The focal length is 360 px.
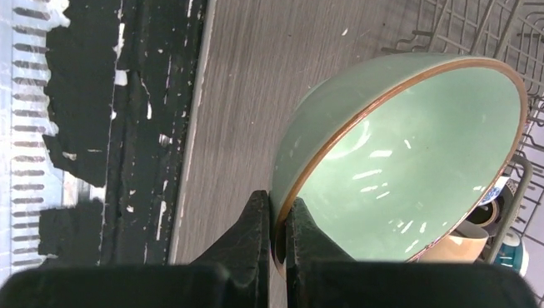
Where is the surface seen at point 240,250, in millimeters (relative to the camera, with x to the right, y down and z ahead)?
(-7, 23, 85)

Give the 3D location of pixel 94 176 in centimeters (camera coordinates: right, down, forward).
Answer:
(-14.0, 1.8, 29.0)

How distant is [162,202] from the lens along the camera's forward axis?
333mm

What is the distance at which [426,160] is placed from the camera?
0.178m

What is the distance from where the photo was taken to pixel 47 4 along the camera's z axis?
23.6 cm

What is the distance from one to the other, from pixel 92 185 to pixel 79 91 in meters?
0.075

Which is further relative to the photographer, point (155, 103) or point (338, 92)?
point (155, 103)

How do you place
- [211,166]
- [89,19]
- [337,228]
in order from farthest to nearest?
[211,166]
[89,19]
[337,228]

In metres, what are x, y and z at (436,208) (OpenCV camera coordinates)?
(0.086, 0.029, 0.184)

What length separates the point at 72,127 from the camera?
0.883ft

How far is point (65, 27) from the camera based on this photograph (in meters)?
0.246

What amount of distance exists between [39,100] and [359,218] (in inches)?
8.95

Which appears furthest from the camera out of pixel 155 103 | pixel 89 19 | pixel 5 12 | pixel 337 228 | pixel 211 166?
pixel 211 166

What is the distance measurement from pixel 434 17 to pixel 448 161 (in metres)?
0.337

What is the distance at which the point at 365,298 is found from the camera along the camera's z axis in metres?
0.032

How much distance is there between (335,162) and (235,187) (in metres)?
0.216

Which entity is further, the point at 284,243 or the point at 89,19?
the point at 89,19

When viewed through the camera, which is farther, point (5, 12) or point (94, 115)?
point (94, 115)

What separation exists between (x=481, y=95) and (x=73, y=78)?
254 millimetres

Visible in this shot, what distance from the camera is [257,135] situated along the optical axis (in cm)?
36.2

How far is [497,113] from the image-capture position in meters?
0.148

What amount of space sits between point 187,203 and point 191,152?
5.2cm

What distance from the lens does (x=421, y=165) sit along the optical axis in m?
0.180
